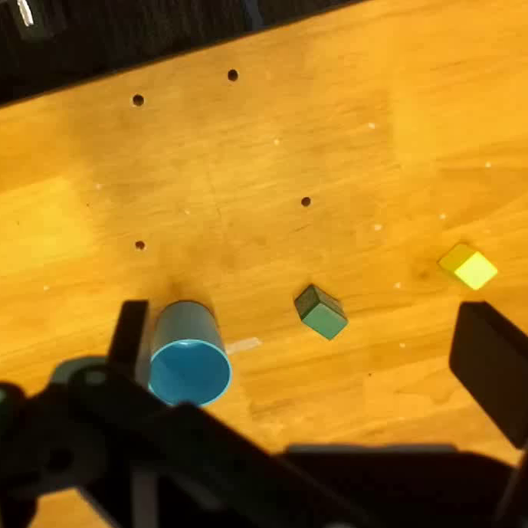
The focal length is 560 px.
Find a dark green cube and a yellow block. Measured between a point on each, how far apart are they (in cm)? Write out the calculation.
Dark green cube: at (322, 313), depth ≈ 53.8 cm
Yellow block: at (467, 265), depth ≈ 53.6 cm
Offset in the image plane ≈ 14.6 cm
Depth offset = 53.8 - 53.6 = 0.2 cm
Total distance = sqrt(offset in the image plane^2 + depth offset^2) = sqrt(14.6^2 + 0.2^2) = 14.6 cm
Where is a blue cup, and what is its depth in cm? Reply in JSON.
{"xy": [185, 322], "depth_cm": 53.2}
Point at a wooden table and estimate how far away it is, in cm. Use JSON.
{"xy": [250, 229], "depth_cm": 53.5}
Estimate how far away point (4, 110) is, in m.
0.47
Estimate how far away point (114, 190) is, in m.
0.51
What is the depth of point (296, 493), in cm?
7.6
